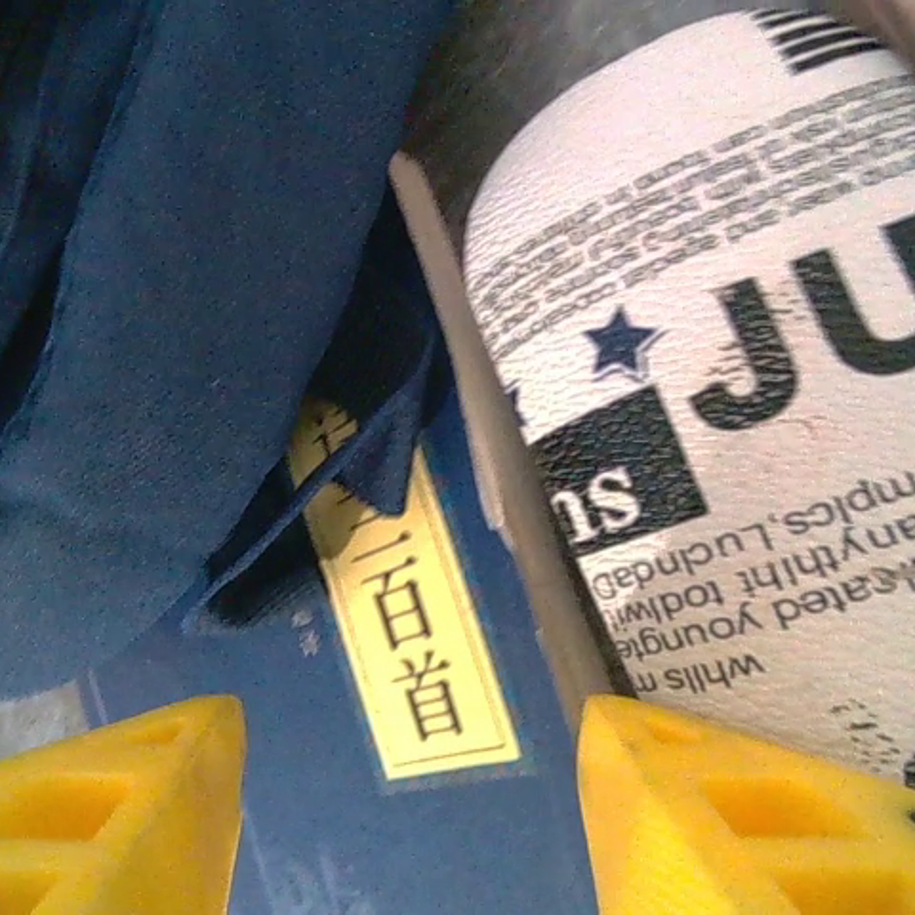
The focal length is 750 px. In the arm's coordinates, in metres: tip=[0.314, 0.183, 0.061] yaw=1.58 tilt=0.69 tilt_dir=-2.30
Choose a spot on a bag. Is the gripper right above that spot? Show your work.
Bag: pixel (178, 286)
Spot straight below the gripper: (517, 667)
Error right in the picture ~ -0.024 m
Error up in the picture ~ 0.056 m
Picture right, in the arm's axes = (cos(yaw), sin(yaw)) = (cos(1.58), sin(1.58)) = (-0.009, 1.000)
Picture up, in the arm's axes = (-sin(yaw), cos(yaw)) = (-1.000, -0.009)
Move = error right * picture right + error up * picture up = -0.024 * (-0.009, 1.000) + 0.056 * (-1.000, -0.009) = (-0.056, -0.025) m
Goal = tip + move = (0.314, 0.183) + (-0.056, -0.025) = (0.258, 0.158) m
Length of the move = sqrt((-0.056)**2 + (-0.025)**2) = 0.061 m
Lined up (within 0.02 m)? 0.061 >= 0.02, so no
